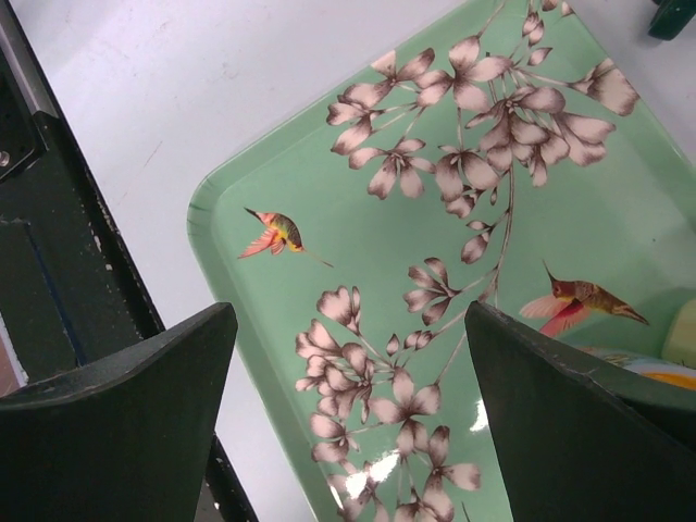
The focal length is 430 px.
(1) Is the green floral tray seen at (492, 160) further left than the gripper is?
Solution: no
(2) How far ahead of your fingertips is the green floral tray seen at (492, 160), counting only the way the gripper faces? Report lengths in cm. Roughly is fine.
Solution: Roughly 15 cm ahead of the tips.
